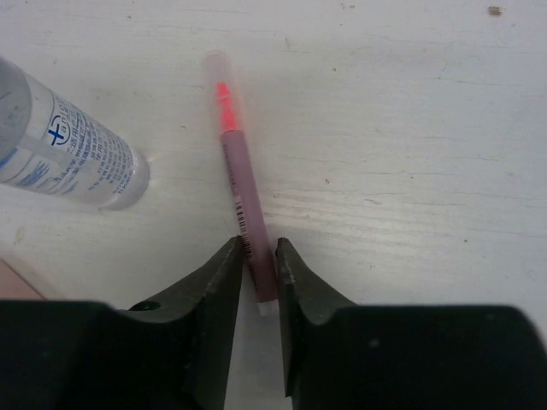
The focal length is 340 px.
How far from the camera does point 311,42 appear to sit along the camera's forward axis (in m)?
0.16

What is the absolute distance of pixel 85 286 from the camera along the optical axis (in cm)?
15.1

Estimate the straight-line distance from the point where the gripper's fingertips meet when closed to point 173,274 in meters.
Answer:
0.04

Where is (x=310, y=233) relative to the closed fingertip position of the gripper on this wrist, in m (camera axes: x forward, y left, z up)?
(0.002, -0.023, 0.006)

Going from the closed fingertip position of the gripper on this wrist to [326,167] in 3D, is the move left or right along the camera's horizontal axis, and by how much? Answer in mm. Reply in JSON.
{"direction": "right", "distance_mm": 31}

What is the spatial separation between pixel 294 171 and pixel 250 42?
68 mm

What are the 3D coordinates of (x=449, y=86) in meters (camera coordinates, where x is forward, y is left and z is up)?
(0.158, -0.084, 0.059)

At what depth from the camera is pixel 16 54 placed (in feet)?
0.54

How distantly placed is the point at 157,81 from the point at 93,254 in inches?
3.44

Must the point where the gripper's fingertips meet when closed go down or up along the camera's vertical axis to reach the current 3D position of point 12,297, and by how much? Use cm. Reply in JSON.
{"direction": "down", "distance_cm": 2.3}

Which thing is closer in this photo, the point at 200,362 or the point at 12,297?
the point at 200,362

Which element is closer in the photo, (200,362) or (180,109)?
(200,362)

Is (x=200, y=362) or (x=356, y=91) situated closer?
(x=200, y=362)

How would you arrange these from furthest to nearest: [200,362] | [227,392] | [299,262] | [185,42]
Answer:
[185,42] > [227,392] > [299,262] > [200,362]

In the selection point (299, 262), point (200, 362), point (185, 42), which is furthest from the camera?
point (185, 42)

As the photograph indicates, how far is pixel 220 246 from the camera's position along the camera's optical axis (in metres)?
0.15

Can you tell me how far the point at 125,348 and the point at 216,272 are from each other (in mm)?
61

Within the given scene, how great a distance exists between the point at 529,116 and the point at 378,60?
7.6cm

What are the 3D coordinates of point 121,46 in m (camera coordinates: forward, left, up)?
(0.165, 0.076, 0.081)

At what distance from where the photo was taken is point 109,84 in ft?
0.53

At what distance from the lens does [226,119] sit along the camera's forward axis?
6.23 inches

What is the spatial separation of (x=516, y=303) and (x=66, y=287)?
202 millimetres

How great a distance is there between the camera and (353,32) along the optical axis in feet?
0.53

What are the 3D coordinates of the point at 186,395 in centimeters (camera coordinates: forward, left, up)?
(6.6, 1.7, -3.7)

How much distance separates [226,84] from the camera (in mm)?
161

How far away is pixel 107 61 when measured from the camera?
16.4 centimetres

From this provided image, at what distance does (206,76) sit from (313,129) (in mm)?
58
